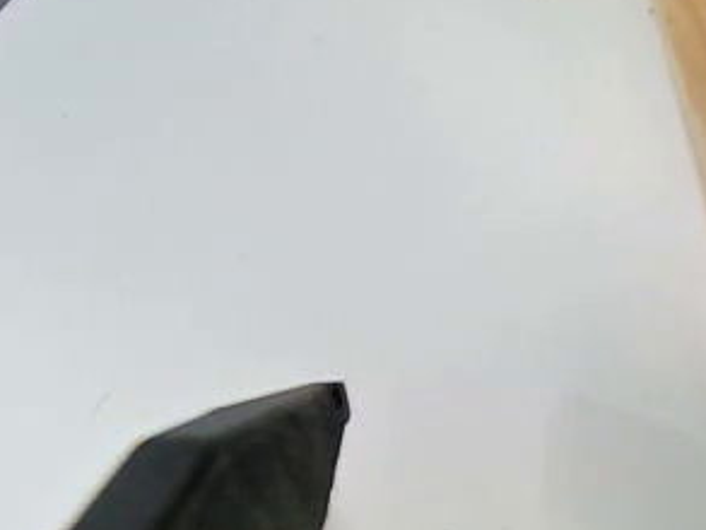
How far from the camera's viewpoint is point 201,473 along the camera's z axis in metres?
0.068

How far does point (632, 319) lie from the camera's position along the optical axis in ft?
0.393

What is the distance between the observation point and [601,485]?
0.354 feet

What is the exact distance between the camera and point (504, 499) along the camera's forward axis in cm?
11.8

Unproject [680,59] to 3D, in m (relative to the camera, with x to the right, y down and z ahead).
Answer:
(0.051, -0.033, 0.113)

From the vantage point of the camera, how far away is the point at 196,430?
0.252 ft

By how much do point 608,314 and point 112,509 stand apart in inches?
3.45

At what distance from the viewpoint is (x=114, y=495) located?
0.223 feet

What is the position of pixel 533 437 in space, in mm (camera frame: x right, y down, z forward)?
(31, 29, 120)

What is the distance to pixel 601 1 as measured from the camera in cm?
17.1

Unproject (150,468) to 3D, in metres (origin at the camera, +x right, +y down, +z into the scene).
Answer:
(-0.018, 0.019, 0.070)

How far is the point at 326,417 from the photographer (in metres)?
0.094

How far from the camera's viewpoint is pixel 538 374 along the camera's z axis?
0.415 feet
